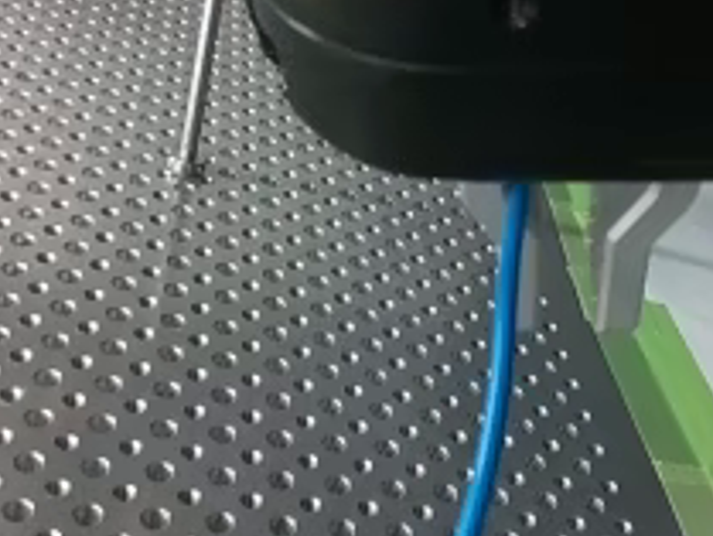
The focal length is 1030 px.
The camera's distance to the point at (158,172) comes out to 51 centimeters.
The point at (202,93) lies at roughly 49 centimeters from the camera.
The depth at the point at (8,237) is 44 centimeters.
